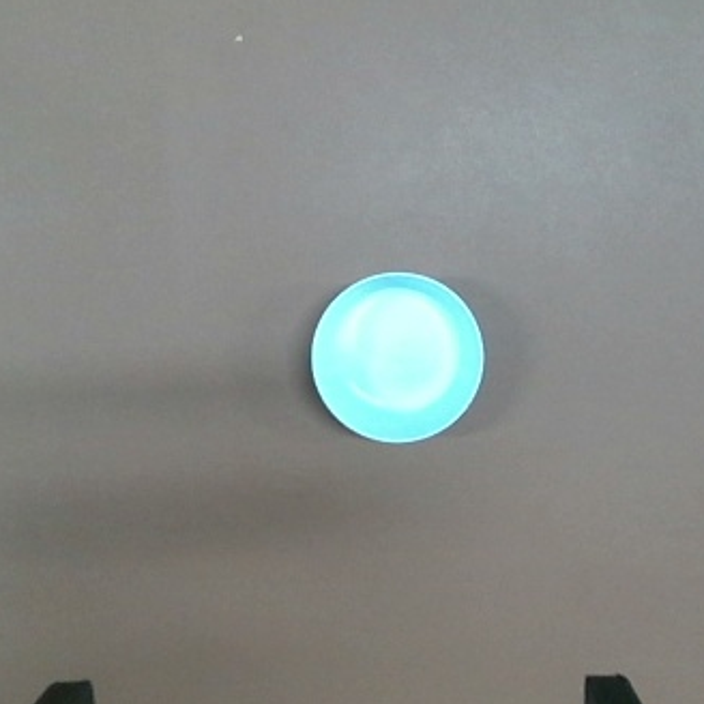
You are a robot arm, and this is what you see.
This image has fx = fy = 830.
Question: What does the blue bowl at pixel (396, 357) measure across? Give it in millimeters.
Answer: 122

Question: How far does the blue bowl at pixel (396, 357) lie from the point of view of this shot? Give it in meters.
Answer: 0.599

